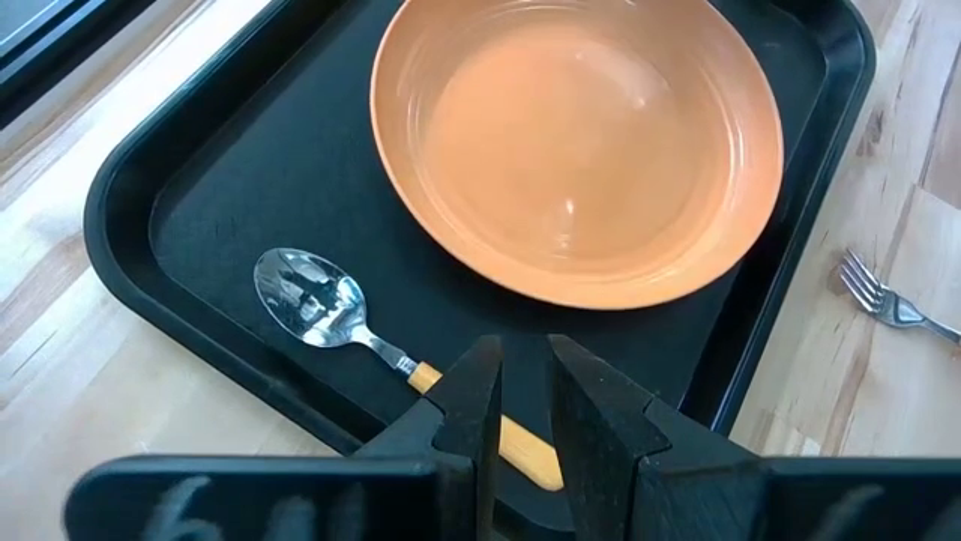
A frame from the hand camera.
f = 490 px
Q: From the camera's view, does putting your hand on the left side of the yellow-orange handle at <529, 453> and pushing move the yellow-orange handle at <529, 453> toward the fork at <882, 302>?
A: Yes
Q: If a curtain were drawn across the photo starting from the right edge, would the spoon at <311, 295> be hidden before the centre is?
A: No
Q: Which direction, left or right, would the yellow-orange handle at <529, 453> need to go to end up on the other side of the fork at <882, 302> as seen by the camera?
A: Right
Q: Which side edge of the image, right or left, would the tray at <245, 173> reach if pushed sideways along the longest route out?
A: Right
